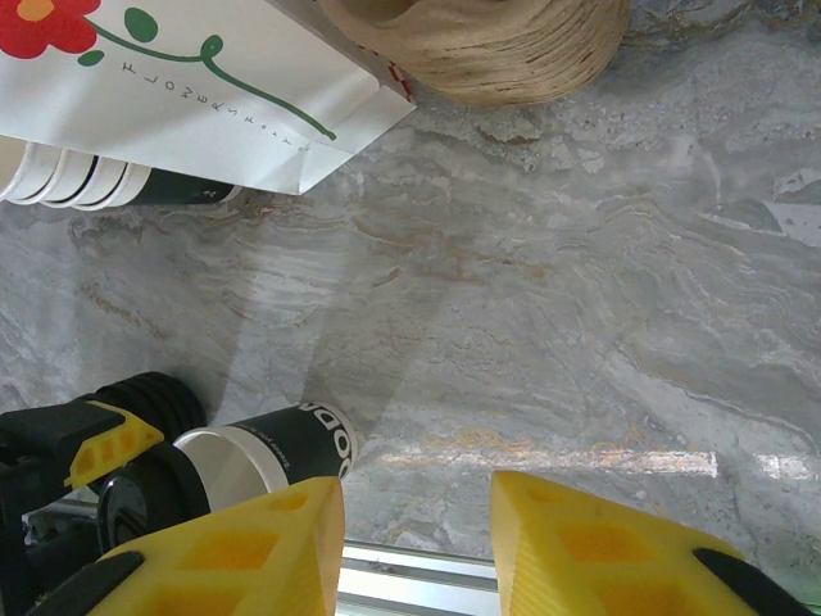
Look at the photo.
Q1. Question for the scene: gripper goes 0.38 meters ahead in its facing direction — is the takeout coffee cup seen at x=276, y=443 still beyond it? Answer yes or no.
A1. No.

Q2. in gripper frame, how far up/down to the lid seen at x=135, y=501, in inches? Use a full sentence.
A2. The up/down offset of the lid seen at x=135, y=501 from the tool axis, in the end effector's frame, is 4.5 inches down.

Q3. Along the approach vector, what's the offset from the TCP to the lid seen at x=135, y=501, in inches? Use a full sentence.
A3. The along-axis distance from the fingertips to the lid seen at x=135, y=501 works out to 4.3 inches.

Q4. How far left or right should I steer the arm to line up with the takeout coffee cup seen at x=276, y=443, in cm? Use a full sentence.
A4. With respect to the gripper tips, the lateral displacement of the takeout coffee cup seen at x=276, y=443 is 7.9 centimeters left.

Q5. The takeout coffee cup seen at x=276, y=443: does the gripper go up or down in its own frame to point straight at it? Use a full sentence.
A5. In the gripper's frame, the vertical direction toward the takeout coffee cup seen at x=276, y=443 is down.

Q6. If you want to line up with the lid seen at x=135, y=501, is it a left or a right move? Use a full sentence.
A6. To center on the lid seen at x=135, y=501, the arm must translate left.

